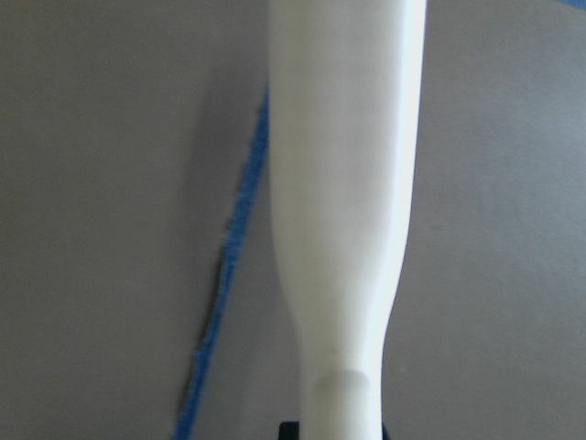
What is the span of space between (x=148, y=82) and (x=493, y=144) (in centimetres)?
20.6

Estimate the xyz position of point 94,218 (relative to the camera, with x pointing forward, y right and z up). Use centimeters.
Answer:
(23.8, -11.2, 0.0)

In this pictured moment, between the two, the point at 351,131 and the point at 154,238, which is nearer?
the point at 351,131

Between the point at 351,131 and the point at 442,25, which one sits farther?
the point at 442,25

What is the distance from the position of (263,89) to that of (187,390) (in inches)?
7.17

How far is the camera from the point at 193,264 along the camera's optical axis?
0.808ft

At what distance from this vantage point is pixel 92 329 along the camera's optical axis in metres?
0.242

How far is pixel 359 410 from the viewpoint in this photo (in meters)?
0.118

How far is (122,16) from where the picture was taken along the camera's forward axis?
0.756ft

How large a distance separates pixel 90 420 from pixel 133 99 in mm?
188

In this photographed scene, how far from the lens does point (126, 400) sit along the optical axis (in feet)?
0.813

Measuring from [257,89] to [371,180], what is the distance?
0.141 metres

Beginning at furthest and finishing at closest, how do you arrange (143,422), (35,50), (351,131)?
(143,422) → (35,50) → (351,131)

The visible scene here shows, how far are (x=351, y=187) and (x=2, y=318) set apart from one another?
0.225 meters

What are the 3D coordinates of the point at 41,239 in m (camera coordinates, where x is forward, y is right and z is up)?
(0.236, -0.141, -0.012)

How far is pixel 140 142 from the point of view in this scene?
0.776ft

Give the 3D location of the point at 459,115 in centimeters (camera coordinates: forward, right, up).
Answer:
(25.3, 9.8, 6.2)

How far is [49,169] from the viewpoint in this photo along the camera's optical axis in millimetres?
233

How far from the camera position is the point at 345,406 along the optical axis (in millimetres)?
117

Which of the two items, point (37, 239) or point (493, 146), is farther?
point (493, 146)

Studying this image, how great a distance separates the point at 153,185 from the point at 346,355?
0.532 feet

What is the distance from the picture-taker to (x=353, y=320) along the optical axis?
0.122 meters

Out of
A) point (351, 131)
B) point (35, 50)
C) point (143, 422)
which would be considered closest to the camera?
point (351, 131)
